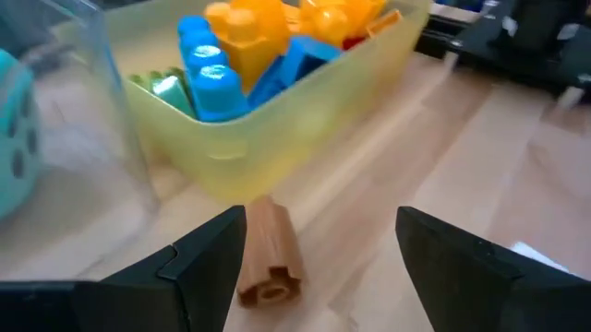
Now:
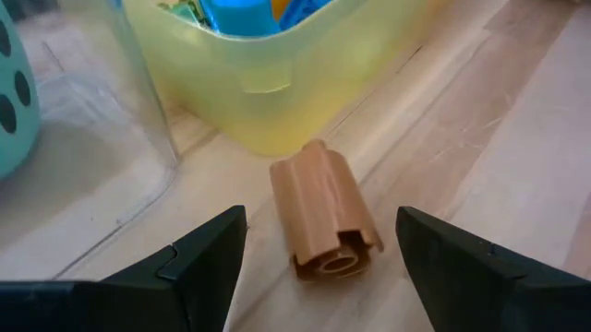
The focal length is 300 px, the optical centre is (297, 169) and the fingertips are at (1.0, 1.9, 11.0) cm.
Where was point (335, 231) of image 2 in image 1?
[268, 266]
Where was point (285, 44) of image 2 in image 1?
[244, 126]
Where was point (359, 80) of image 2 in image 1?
[311, 145]
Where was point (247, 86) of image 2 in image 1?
[214, 154]
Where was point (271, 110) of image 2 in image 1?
[232, 171]
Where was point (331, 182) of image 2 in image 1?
[272, 229]
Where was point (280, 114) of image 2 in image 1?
[240, 174]
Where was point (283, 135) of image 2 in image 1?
[243, 189]
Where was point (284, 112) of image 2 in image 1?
[243, 173]
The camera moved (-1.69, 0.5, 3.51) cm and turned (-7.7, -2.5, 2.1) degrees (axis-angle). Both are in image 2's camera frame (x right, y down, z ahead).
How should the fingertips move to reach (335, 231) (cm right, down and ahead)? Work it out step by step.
Match in image 1: (268, 266)
Lens distortion: small
With the camera's turn undone = (268, 266) rotated by (7.7, 2.5, -2.1) degrees = (285, 224)
Disparity in x = 285 - 335 = -50 px
Pixels from centre = 285 - 297 = -12 px
Depth = (focal length · move right - pixels from centre · move ahead) / disparity = (300 · (-1.69) - (-12) · 3.51) / (-50) = (-507 - (-42.12)) / (-50) = -464.88 / (-50) = 9.3 cm
Right of the camera = (x - centre x) · depth / focal length = (335 - 297) · 9.3 / 300 = 1.2 cm
Down from the camera = (y - centre y) · depth / focal length = (231 - 169) · 9.3 / 300 = 1.9 cm
From the fingertips = (right, down, depth) - fingertips = (1.2, 1.9, 9.3) - (1.0, 1.9, 11.0) = (0.2, 0.0, -1.7) cm
Between the fingers? yes
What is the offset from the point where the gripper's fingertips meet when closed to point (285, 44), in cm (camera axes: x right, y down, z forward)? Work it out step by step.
Match in image 1: (244, 126)
Lens distortion: small
With the camera's turn undone = (244, 126) rotated by (7.7, 2.5, -2.1) degrees = (254, 86)
Disparity in y = 86 - 44 = 42 px
Pixels from centre = 86 - 169 = -83 px
Depth = (focal length · move down - pixels from centre · move ahead) / disparity = (300 · 0.5 - (-83) · 3.51) / 42 = (150 - (-291.33)) / 42 = 441.33 / 42 = 10.5 cm
Right of the camera = (x - centre x) · depth / focal length = (285 - 297) · 10.5 / 300 = -0.4 cm
Down from the camera = (y - centre y) · depth / focal length = (44 - 169) · 10.5 / 300 = -4.4 cm
From the fingertips = (right, down, depth) - fingertips = (-0.4, -4.4, 10.5) - (1.0, 1.9, 11.0) = (-1.4, -6.3, -0.5) cm
Between the fingers? no
